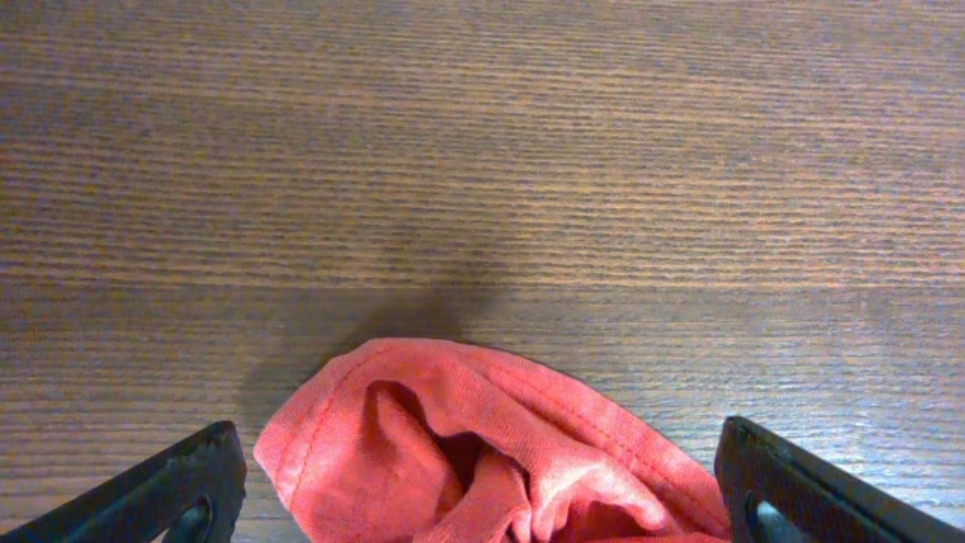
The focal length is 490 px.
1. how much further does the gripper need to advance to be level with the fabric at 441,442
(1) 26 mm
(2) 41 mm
1
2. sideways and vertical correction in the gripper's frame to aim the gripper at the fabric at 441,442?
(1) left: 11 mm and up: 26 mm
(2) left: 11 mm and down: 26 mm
2
